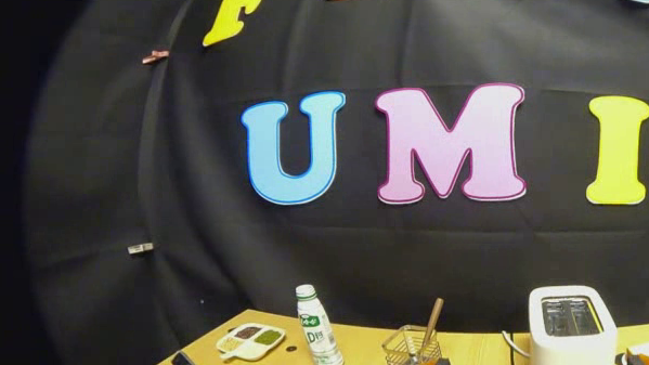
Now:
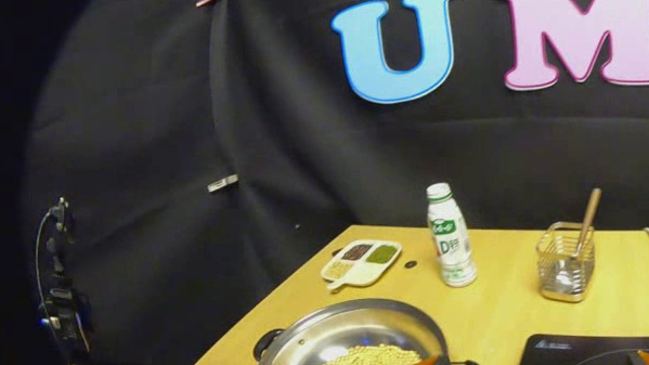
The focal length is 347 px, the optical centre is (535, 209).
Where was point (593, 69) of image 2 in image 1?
[454, 186]
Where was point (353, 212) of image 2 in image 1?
[248, 297]
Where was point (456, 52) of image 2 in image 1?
[339, 162]
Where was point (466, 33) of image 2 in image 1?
[349, 143]
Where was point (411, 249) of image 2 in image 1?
[292, 336]
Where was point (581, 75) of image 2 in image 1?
[444, 191]
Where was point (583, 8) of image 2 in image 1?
[449, 125]
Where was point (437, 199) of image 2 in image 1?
[304, 298]
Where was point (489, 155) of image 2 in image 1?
[362, 258]
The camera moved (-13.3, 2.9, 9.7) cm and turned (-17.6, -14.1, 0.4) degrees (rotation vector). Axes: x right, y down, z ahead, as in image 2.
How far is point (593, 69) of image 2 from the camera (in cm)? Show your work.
In image 1: (454, 186)
Lens distortion: too large to triangulate
Depth: about 73.2 cm
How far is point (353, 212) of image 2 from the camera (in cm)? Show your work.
In image 1: (248, 297)
Lens distortion: too large to triangulate
Depth: about 93.3 cm
